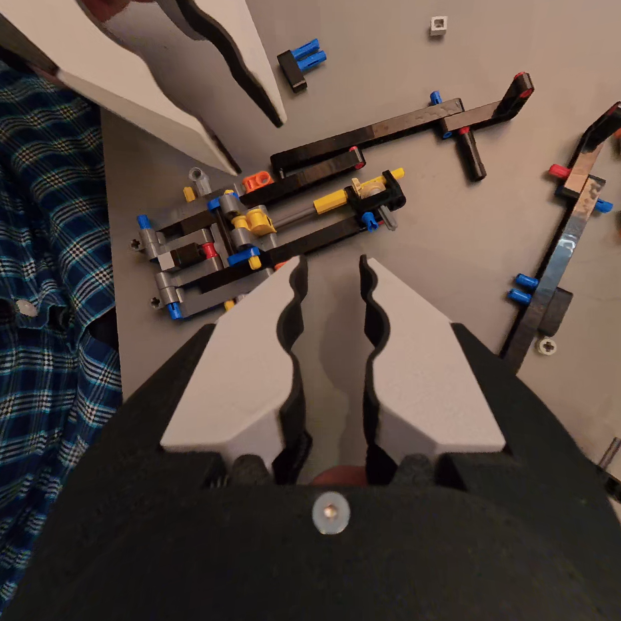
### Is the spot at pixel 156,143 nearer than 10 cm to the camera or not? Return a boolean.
false

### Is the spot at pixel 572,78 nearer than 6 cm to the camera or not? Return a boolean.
false

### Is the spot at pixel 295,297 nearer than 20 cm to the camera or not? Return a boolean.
true

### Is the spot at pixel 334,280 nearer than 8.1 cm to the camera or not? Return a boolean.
false

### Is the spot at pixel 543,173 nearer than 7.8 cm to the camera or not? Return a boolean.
false

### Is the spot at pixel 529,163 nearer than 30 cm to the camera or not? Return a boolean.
true

